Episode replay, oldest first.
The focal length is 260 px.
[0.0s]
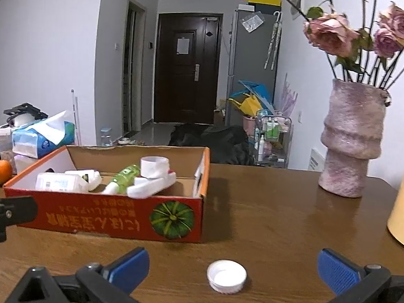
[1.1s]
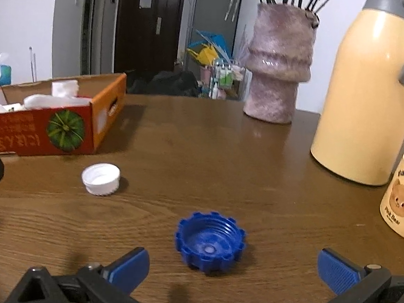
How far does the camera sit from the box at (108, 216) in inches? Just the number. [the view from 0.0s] 12.5
